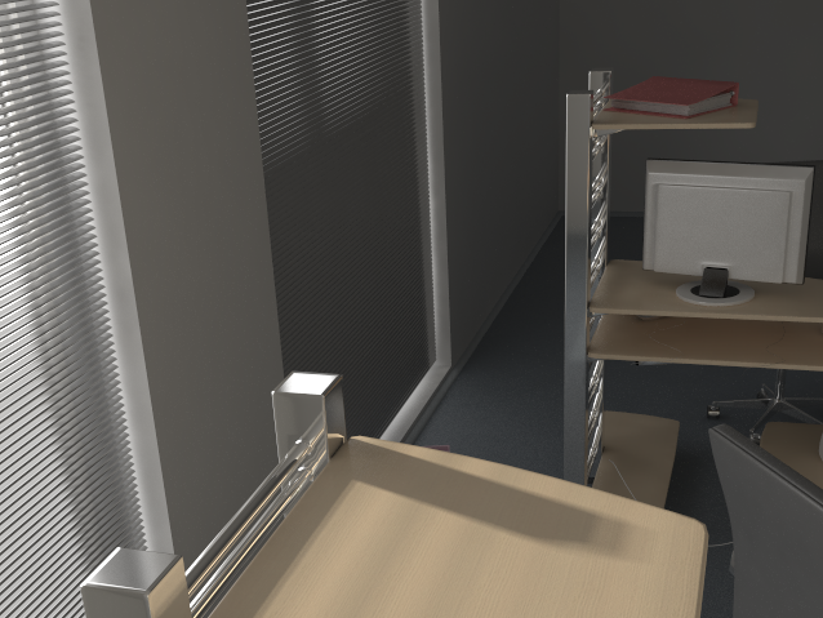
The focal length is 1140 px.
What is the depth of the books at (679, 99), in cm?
361.0
